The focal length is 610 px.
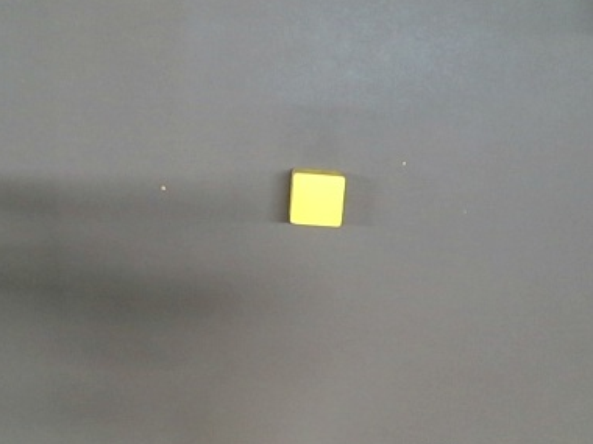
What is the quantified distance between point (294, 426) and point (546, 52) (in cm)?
47.6

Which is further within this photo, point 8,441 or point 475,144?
point 8,441

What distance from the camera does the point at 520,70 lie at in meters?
0.606

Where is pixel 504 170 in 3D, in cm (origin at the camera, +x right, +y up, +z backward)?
(21.4, 5.2, -62.5)

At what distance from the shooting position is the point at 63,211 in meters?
0.621

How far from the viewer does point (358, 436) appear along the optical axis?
0.678 metres

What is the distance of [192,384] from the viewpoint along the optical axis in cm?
66.1

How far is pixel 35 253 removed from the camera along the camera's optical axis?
0.629 m

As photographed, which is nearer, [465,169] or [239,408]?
[465,169]

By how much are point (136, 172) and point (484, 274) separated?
1.249 ft

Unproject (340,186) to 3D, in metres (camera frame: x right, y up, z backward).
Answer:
(0.042, 0.034, -0.579)

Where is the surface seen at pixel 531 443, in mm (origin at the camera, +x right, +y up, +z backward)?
(269, -255, -685)

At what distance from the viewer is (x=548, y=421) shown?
2.233 ft

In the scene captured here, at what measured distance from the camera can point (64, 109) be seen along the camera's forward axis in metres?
0.602

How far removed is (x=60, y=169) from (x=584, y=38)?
1.773ft

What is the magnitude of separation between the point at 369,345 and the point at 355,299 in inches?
2.15

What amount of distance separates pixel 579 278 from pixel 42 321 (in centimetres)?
58.0

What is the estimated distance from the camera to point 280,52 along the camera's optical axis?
597mm

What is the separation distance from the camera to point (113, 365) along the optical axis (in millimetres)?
654

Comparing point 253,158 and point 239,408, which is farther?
point 239,408

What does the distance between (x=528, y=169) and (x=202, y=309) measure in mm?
371
